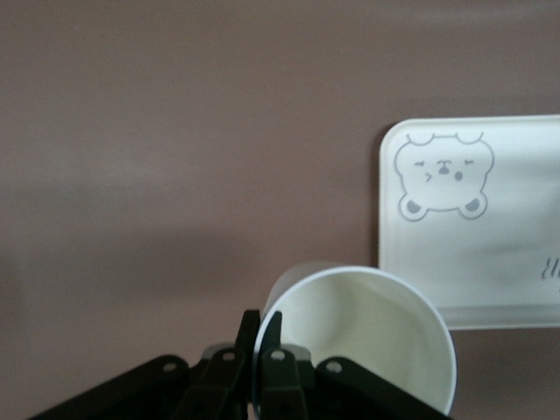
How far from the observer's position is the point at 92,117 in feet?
1.131

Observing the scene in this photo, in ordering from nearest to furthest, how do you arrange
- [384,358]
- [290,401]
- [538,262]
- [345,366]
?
[290,401] < [345,366] < [384,358] < [538,262]

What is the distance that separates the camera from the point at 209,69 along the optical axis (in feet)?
1.112

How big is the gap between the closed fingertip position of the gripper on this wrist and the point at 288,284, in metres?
0.031

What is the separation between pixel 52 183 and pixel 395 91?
36.8 cm

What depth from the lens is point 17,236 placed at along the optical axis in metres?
0.360

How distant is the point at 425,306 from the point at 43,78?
0.402 m

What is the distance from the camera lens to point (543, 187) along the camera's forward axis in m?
0.350

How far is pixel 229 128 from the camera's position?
1.135ft

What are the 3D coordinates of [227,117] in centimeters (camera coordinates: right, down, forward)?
(-5.7, -9.8, 34.5)

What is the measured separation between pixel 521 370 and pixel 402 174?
0.262m

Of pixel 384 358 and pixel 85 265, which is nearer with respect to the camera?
pixel 384 358

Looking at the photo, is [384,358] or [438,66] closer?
[384,358]

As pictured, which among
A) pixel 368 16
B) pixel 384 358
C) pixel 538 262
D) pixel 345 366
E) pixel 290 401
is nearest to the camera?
pixel 290 401

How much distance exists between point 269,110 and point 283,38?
72 millimetres

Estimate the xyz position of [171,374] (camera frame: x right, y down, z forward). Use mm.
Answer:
(-35, 51, 106)

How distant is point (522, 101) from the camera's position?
34.1 centimetres

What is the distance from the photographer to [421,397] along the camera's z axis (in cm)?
15.5

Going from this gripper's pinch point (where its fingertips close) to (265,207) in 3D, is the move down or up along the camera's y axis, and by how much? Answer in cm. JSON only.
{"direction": "up", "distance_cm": 6.9}

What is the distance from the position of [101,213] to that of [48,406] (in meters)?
0.234

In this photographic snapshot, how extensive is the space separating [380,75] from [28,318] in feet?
1.503

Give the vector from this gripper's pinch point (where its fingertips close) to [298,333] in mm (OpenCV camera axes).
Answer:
(21, 15, 53)

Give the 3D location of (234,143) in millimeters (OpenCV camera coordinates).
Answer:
(-49, -72, 348)

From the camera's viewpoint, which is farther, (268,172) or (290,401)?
(268,172)

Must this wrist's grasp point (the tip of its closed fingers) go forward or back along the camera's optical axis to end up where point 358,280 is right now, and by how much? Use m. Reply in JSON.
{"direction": "forward", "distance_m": 0.044}

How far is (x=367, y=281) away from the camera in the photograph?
20.0 cm

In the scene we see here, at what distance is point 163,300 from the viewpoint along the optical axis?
36.9 centimetres
